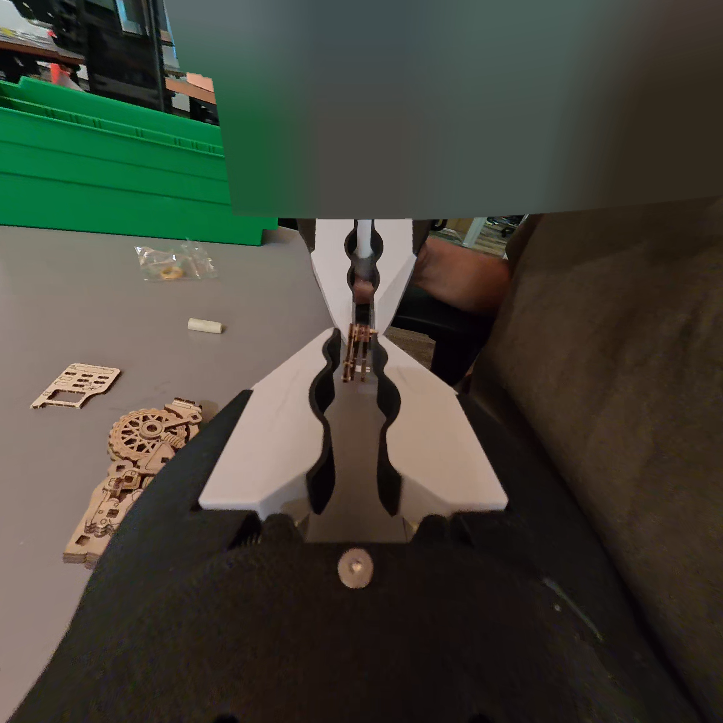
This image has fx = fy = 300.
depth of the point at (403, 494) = 0.07 m
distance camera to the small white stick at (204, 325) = 0.26 m
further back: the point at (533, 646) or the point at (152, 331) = The point at (152, 331)
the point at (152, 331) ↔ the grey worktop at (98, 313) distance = 0.05 m
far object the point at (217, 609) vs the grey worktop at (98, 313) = The grey worktop at (98, 313)
